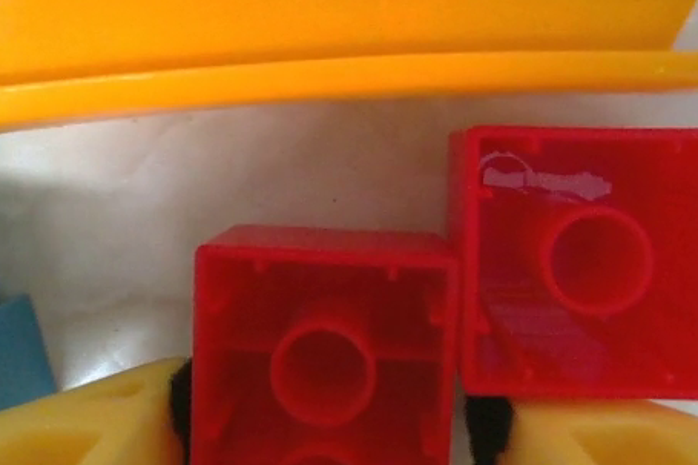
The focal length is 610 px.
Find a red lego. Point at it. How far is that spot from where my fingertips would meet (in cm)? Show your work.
Where the fingertips would meet: pixel (337, 388), depth ≈ 9.3 cm
Red lego: pixel (597, 238), depth ≈ 7.5 cm
Ahead = object depth − fingertip depth = 7.5 − 9.3 = -1.8 cm
Right of the fingertips ≈ 3.2 cm
Down from the fingertips ≈ -2.6 cm
Straight-line distance = √(ahead² + right² + down²) = √((-1.8)² + 3.2² + (-2.6)²) = 4.5 cm
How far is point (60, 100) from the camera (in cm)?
6.2
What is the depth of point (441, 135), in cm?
9.4
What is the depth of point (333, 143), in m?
0.095
